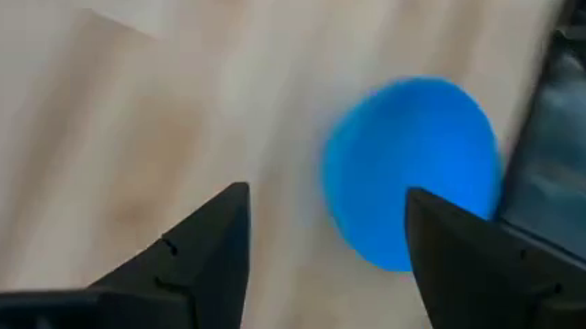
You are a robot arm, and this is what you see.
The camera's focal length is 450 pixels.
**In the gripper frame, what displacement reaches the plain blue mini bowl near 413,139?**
Right by 6.7 centimeters, down by 5.0 centimeters, forward by 17.2 centimeters.

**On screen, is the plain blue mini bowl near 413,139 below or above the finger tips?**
Above.

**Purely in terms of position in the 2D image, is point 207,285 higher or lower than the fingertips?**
Lower.

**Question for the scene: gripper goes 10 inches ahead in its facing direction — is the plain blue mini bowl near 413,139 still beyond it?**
No.

